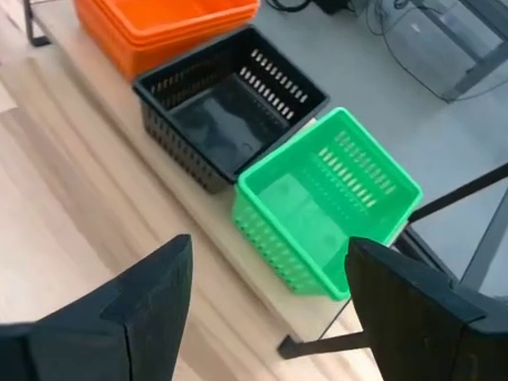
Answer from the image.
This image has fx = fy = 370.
Which way across the photo must the black basket seen at (228,97) be dragged so that it reaches the green basket seen at (327,192)? Answer right or left.
right
With the green basket seen at (327,192) as the reference, is the black basket seen at (228,97) down or up on screen?
up
Does a forward move of 200 mm take the gripper's fingertips past the black basket seen at (228,97)? Write 1 for yes and 0 for no.
0
